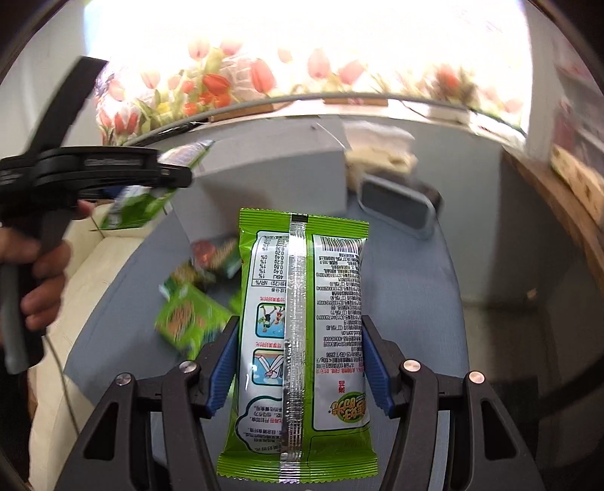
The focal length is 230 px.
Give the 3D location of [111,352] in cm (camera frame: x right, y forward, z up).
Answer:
(-27.4, 23.8, -13.5)

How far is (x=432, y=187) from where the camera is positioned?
0.310 m

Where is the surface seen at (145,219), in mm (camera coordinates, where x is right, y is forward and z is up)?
(-110, 139, 30)

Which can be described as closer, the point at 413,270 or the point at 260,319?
the point at 260,319

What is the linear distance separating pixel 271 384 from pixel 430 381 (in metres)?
0.064

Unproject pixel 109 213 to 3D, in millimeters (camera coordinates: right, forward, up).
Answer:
(-163, 149, 41)

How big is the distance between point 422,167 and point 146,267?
0.681 metres

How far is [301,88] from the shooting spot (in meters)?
0.455

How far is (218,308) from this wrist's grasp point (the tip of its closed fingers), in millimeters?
149

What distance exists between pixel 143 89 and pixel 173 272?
64.9 centimetres

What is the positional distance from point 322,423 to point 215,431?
16.6cm

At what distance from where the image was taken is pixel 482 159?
1.429 ft

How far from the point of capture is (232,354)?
0.309ft

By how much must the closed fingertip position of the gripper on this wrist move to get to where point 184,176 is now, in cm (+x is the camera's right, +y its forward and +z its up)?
(-9.7, 4.1, 10.7)

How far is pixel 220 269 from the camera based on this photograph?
0.295 m

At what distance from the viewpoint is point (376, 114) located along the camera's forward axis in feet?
1.561

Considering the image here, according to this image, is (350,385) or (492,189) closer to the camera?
(350,385)

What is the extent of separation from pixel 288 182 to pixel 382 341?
0.967 ft

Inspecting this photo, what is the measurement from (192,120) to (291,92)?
0.296m

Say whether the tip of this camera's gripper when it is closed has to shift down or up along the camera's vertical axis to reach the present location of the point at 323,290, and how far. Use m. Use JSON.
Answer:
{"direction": "up", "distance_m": 0.022}

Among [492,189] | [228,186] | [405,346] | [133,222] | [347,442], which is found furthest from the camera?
[492,189]

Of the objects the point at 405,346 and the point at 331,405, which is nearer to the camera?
the point at 331,405

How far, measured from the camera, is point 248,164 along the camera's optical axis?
307mm

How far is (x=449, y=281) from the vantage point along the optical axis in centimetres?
26.5

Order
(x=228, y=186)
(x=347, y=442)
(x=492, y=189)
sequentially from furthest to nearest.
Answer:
1. (x=492, y=189)
2. (x=228, y=186)
3. (x=347, y=442)

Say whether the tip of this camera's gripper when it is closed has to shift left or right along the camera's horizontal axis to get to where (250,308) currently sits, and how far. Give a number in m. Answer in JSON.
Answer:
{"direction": "left", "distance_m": 0.024}

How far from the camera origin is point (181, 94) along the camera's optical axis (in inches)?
18.85
